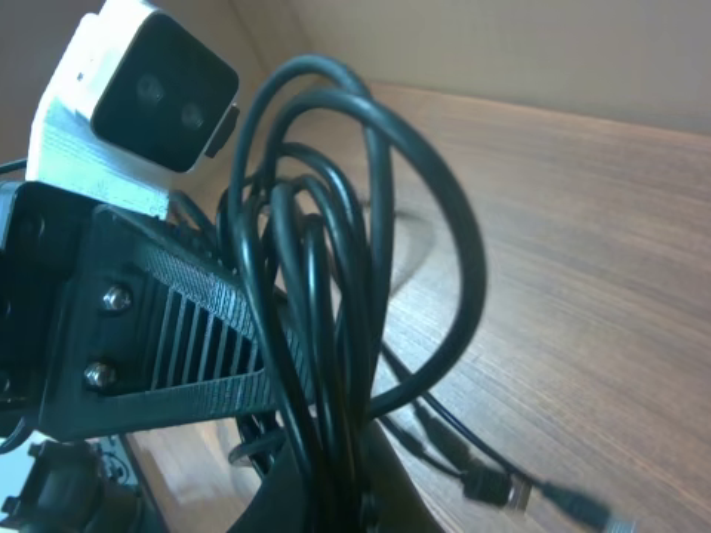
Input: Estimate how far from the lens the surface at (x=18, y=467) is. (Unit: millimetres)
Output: Depth: 415 mm.
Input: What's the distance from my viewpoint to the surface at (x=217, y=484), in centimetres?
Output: Approximately 53.5 cm.
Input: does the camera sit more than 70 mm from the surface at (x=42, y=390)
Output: yes
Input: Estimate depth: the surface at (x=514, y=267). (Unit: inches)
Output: Roughly 21.9 in.
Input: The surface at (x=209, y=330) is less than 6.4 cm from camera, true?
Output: no
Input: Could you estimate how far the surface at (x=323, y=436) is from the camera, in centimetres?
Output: It's 7.9 cm away.
